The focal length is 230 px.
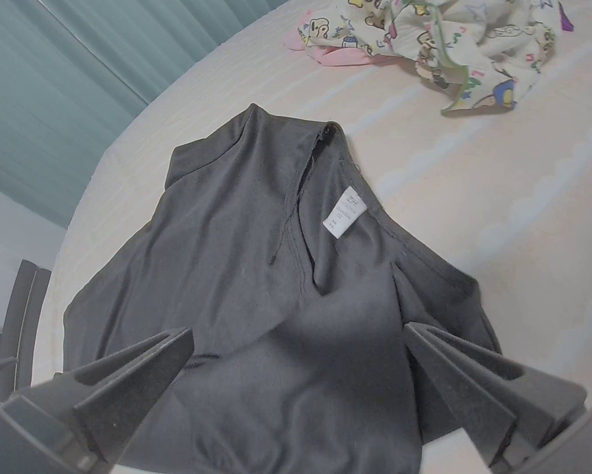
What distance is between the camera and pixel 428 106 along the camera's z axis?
0.173m

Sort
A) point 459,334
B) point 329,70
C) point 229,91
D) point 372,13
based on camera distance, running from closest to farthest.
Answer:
point 459,334 → point 372,13 → point 329,70 → point 229,91

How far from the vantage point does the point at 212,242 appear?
0.209 meters

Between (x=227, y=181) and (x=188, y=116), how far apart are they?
0.357m

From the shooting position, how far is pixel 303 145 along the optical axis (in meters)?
0.206

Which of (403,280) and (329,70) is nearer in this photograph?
(403,280)

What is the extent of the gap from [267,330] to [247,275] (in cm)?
4.9

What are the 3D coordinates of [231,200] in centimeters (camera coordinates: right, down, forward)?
(-6.4, -3.5, 21.9)

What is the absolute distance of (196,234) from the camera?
223 mm

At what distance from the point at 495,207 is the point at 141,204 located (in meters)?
0.475

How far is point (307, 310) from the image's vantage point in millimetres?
140

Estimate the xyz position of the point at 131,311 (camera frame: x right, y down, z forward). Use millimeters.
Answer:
(-197, 94, 235)

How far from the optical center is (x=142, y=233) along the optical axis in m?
0.287

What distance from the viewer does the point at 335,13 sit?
217 mm

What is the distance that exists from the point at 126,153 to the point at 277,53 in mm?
619

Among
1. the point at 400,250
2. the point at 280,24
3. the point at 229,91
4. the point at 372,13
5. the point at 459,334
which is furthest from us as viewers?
the point at 280,24

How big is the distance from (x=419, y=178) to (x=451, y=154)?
3.4cm

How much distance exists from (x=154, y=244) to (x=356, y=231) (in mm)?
239

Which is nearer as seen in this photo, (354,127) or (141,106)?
(354,127)

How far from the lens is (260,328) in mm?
156

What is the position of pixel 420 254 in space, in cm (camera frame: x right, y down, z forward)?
(7.4, 1.1, 12.7)

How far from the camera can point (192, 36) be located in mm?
955

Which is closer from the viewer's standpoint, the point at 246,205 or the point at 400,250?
the point at 400,250
